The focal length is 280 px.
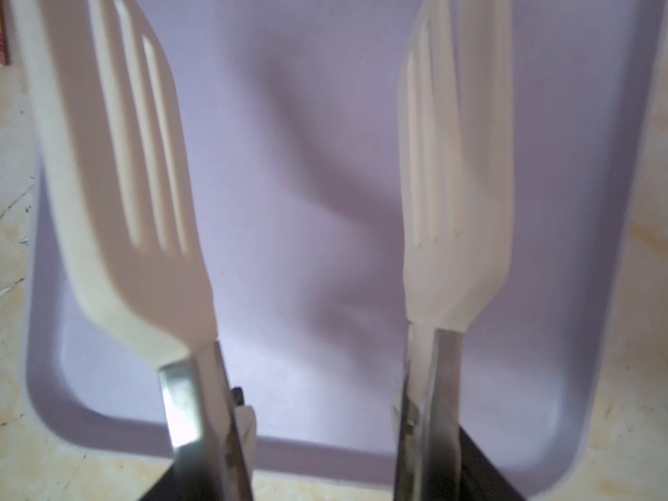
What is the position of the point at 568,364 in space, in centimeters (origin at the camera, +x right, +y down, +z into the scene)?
(11.9, 5.4, 14.8)

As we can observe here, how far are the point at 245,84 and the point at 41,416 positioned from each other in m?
0.17

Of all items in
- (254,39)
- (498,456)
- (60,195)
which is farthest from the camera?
(498,456)

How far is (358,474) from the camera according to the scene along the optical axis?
14.2 cm

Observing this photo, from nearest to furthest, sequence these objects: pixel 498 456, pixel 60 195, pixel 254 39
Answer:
pixel 60 195
pixel 254 39
pixel 498 456

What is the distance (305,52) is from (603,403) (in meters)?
0.23

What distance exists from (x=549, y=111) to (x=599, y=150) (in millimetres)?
32

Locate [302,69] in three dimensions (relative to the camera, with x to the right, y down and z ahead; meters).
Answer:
(-0.015, -0.079, 0.129)

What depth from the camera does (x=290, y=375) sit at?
0.14m

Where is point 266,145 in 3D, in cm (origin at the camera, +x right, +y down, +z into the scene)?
(-3.2, -4.6, 13.1)

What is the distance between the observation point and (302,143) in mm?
132

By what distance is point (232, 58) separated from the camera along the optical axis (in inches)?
4.98

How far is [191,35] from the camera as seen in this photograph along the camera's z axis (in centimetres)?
12.5

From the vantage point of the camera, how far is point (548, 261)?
5.68 inches

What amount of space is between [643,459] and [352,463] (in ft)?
0.53

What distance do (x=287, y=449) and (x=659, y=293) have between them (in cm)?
20.9

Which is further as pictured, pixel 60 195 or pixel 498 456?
pixel 498 456

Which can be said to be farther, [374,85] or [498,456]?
[498,456]

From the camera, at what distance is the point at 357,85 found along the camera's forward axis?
13.1 cm

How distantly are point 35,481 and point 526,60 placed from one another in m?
0.31

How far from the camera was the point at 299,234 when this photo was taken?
135mm

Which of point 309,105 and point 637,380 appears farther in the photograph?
point 637,380

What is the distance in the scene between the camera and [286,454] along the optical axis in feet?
0.46
